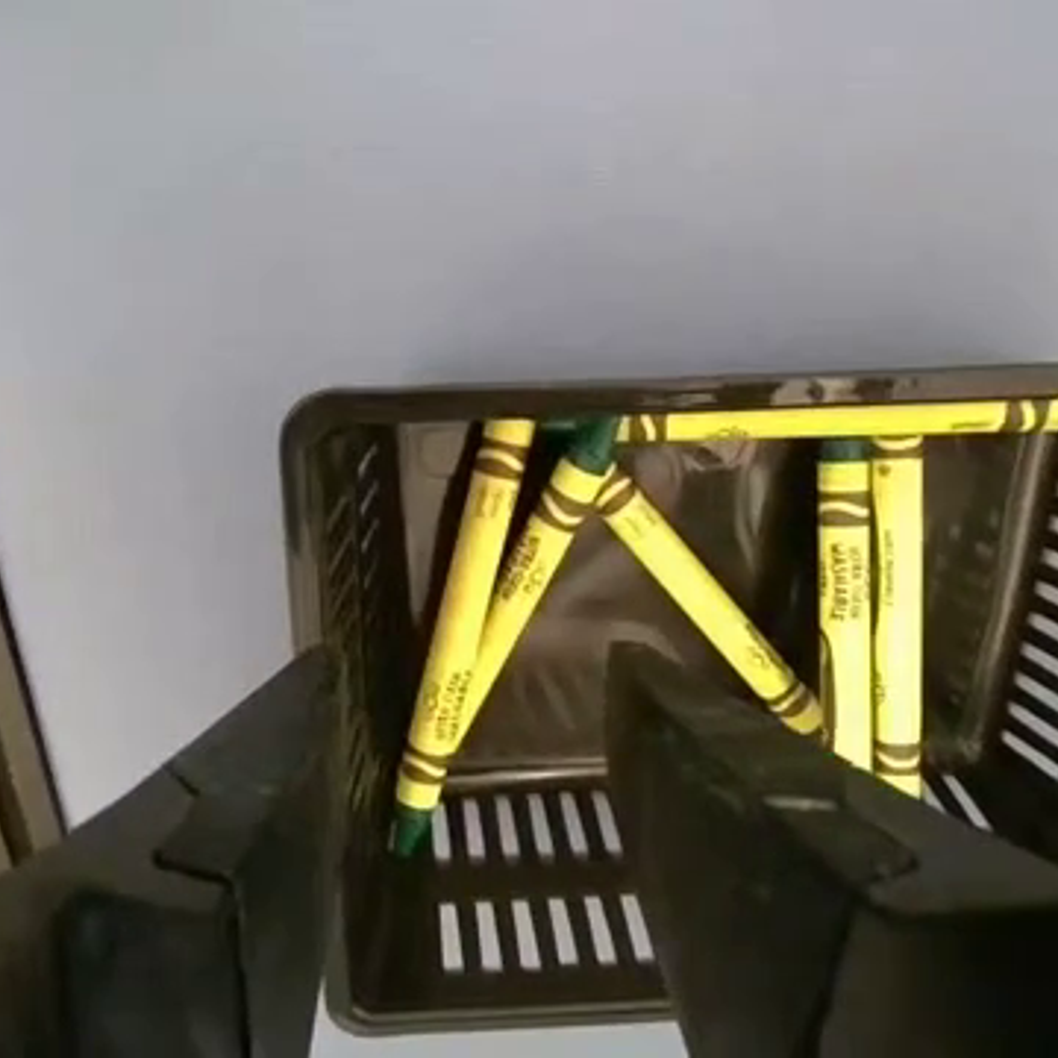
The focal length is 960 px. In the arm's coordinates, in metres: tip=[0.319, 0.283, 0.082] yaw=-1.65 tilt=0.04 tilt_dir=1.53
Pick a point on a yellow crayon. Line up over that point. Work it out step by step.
Yellow crayon: pixel (624, 504)
Going straight down, the gripper lands at: (474, 501)
Error right in the picture ~ 0.027 m
Error up in the picture ~ -0.002 m
Picture right, in the arm's axes = (cos(yaw), sin(yaw)) = (cos(-1.65), sin(-1.65)) = (-0.079, -0.997)
Picture up, in the arm's axes = (-sin(yaw), cos(yaw)) = (0.997, -0.079)
Move = error right * picture right + error up * picture up = 0.027 * (-0.079, -0.997) + (-0.002) * (0.997, -0.079) = (-0.004, -0.027) m
Goal = tip + move = (0.319, 0.283) + (-0.004, -0.027) = (0.315, 0.256) m
Length of the move = sqrt((-0.004)**2 + (-0.027)**2) = 0.027 m
Lined up already (within 0.02 m)? 0.027 >= 0.02, so no
